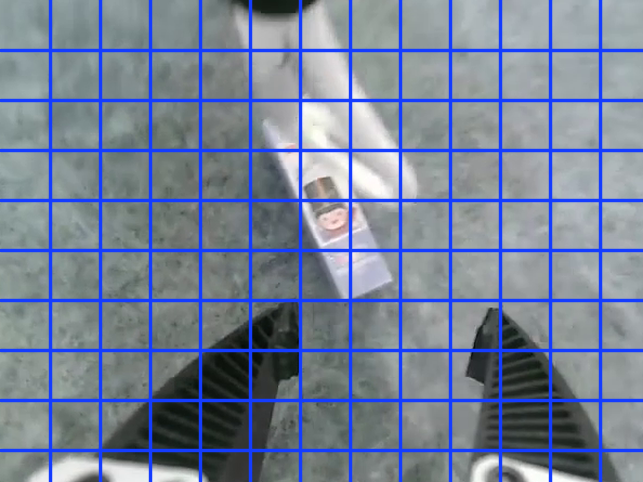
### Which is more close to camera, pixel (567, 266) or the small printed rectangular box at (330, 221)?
the small printed rectangular box at (330, 221)

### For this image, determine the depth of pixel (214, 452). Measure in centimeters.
8.4 cm

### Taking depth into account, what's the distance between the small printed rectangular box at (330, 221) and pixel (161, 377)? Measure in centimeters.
7.3 cm

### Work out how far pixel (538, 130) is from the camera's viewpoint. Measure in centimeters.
18.9 cm

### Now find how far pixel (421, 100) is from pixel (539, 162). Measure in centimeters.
5.2 cm

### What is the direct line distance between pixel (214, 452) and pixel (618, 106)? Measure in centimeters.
20.0 cm

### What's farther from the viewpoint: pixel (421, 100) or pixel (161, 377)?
pixel (421, 100)

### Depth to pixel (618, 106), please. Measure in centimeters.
19.6 cm

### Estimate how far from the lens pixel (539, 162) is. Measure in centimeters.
18.6 cm

